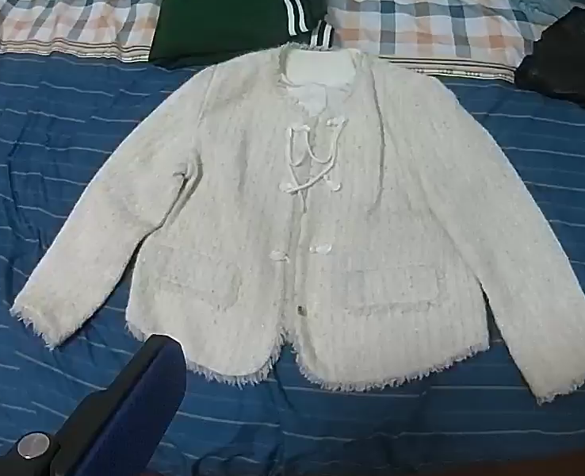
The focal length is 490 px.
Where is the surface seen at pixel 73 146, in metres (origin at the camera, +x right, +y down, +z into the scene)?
(-0.453, -0.173, 0.918)

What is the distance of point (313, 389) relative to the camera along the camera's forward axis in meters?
0.703

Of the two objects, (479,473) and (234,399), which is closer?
(234,399)

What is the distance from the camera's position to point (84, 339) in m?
0.774

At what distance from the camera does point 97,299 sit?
79.0cm

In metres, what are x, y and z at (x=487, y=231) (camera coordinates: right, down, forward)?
(0.309, -0.008, 0.742)

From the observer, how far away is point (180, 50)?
0.912 metres

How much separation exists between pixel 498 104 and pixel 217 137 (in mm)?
522

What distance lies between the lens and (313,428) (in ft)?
2.254

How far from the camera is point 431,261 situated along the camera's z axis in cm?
74.6

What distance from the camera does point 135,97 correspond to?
3.078 feet

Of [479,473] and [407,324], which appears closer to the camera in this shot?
[407,324]

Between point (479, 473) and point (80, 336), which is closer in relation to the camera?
point (80, 336)

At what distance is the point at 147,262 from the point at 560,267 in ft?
2.216

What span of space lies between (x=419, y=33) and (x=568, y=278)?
56.1 centimetres

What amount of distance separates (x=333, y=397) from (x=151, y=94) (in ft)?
2.181

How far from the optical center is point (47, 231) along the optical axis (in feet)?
2.820

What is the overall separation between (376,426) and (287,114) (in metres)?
0.550

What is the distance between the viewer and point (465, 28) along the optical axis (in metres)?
0.892

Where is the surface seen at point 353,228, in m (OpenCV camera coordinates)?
(0.098, -0.016, 0.785)

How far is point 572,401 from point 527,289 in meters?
0.203
